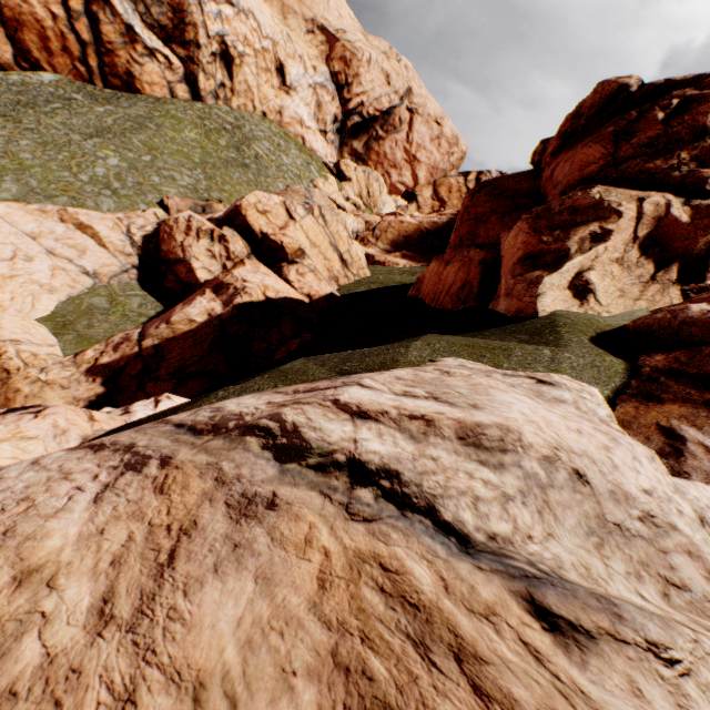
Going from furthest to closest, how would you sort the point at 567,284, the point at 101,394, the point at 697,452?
the point at 101,394 > the point at 567,284 > the point at 697,452

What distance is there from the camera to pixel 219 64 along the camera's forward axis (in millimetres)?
39531

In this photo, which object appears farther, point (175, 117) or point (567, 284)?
point (175, 117)

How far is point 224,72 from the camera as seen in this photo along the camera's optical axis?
4044cm

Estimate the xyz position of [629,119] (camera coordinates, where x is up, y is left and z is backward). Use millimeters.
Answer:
(6303, -7342, -9492)

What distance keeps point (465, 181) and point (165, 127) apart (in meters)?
47.9

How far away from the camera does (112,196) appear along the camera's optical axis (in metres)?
24.7

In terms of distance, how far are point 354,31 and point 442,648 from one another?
7555cm

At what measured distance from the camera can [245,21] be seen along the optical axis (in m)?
39.8

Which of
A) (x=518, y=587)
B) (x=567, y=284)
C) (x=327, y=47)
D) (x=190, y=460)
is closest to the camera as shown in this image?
(x=518, y=587)

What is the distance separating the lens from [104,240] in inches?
838

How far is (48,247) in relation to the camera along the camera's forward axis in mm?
19609

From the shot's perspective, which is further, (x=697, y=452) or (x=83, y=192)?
(x=83, y=192)

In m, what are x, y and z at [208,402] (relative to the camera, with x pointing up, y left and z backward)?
(-0.65, 2.01, -4.86)

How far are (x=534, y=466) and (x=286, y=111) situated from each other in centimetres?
5804

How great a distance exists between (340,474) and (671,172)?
11094 millimetres

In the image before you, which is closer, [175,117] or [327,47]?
[175,117]

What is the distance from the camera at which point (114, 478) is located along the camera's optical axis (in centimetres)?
213

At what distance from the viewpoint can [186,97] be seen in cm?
3900

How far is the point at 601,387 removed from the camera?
5.14 m

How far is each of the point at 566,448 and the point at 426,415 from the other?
85 cm

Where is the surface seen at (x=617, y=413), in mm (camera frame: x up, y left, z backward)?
(-754, -3398, -4598)

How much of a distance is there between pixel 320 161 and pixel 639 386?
53165 millimetres
